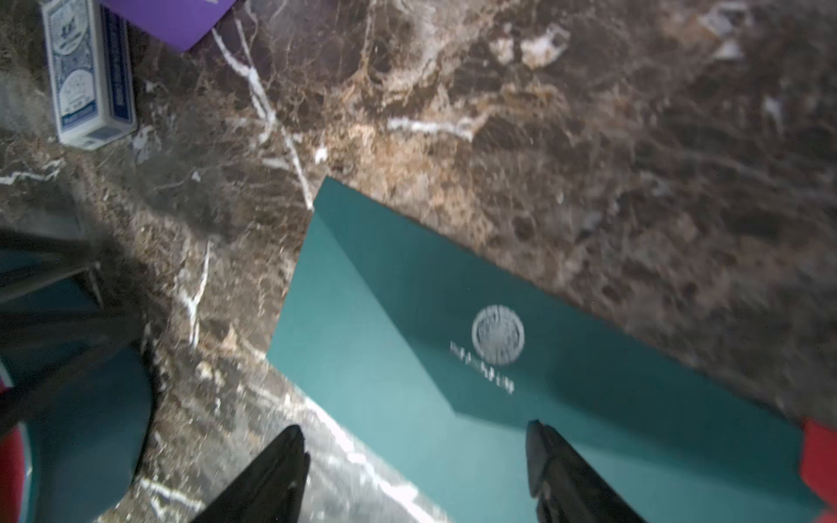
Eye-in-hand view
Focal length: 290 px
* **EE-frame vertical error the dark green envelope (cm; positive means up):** 0.6
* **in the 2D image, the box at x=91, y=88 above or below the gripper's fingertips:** above
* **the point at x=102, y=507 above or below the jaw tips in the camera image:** below
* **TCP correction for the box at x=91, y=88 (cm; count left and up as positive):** [21.9, 10.2]
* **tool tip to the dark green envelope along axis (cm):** 5.7
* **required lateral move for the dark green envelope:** left
